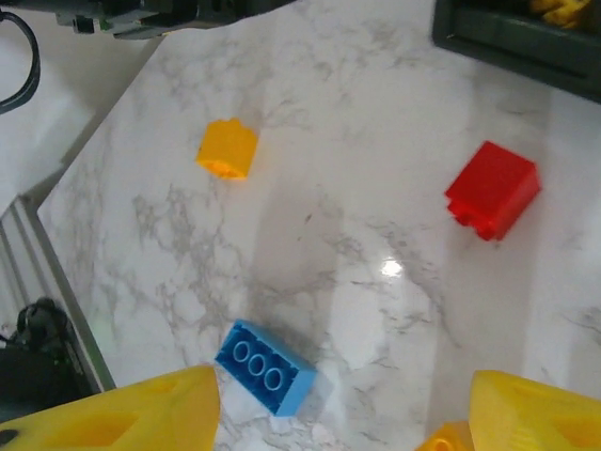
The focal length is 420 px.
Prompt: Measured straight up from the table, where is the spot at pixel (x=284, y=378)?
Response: 0.021 m

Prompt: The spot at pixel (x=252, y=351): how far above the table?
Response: 0.021 m

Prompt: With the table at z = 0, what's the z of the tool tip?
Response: 0.151 m

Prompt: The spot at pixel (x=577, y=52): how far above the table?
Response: 0.041 m

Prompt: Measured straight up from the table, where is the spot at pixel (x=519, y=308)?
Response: 0.000 m

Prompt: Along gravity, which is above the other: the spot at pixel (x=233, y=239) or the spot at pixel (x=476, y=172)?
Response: the spot at pixel (x=476, y=172)

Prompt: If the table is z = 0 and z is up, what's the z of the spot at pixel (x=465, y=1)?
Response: 0.038 m

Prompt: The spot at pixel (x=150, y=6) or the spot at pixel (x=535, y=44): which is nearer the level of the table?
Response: the spot at pixel (x=535, y=44)

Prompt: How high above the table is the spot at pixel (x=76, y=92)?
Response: 0.018 m

